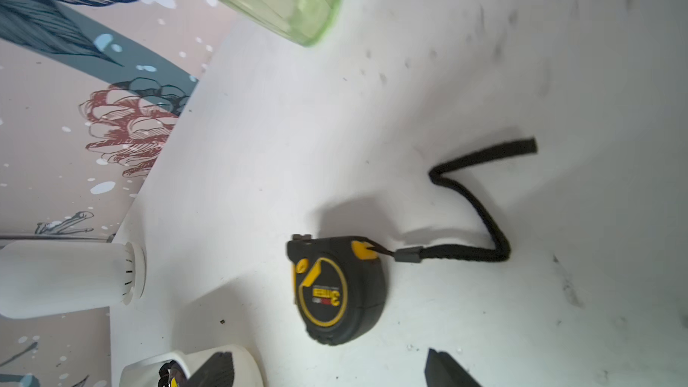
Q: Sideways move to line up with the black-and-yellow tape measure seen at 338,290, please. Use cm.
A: 0.5 right
